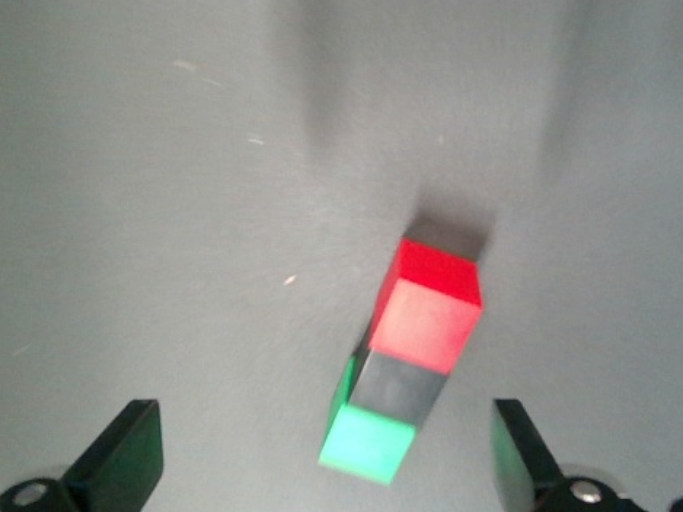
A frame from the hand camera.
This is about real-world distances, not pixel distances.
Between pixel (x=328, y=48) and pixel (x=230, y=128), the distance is 5.3 cm.
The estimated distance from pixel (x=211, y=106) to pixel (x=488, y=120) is 11.3 cm.
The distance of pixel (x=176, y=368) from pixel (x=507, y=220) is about 18.1 cm.
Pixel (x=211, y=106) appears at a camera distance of 23.1 cm.
